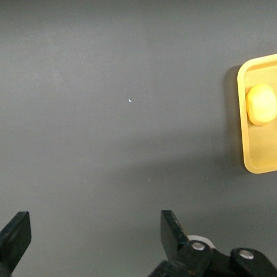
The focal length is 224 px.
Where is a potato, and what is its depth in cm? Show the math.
Pixel: (261, 104)
Edges: (262, 84), (262, 125)
Apparent size = 125 - 84 = 41 px
Actual size ~ 9.0 cm
Depth = focal length * actual size / apparent size = 224 * 9.0 / 41 = 49.2 cm
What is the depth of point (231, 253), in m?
0.101
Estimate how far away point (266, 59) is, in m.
0.471
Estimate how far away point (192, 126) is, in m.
0.532
